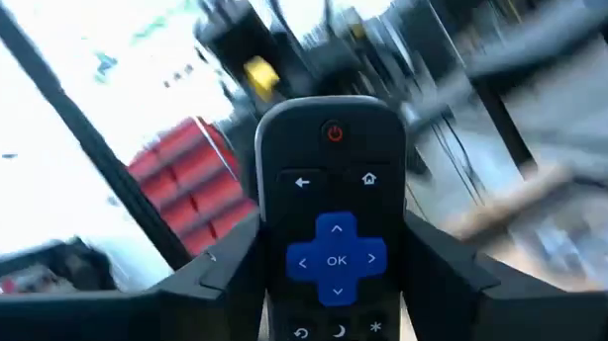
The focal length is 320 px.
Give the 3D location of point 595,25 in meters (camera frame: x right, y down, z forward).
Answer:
(0.731, -0.364, 0.804)

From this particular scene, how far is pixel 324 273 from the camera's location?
88 millimetres

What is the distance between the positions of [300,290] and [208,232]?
3.654m

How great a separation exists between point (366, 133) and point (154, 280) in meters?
3.962

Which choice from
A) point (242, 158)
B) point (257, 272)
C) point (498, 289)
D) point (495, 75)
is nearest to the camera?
point (498, 289)

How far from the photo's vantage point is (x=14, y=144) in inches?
106.39

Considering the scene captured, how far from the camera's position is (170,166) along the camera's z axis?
3464mm

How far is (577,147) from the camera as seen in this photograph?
213.1cm

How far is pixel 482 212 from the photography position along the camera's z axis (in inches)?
28.43

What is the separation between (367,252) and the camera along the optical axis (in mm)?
88

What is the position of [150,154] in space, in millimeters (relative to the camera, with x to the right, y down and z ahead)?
(-1669, -172, 3450)

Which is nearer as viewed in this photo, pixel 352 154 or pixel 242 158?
pixel 352 154

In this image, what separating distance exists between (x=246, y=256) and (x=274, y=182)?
0.075ft

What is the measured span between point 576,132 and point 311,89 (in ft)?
9.189

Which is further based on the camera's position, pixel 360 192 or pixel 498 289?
pixel 360 192

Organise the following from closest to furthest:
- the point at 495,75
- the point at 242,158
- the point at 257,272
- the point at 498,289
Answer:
the point at 498,289 → the point at 257,272 → the point at 242,158 → the point at 495,75

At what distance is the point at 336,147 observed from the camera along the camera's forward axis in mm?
86

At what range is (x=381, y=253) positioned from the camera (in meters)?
0.088

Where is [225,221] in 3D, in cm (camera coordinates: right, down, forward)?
(-86.3, 56.4, 351.3)

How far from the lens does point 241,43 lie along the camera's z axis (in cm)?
30.1

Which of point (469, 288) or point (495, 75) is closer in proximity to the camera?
point (469, 288)

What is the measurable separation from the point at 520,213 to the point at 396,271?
67.7 cm
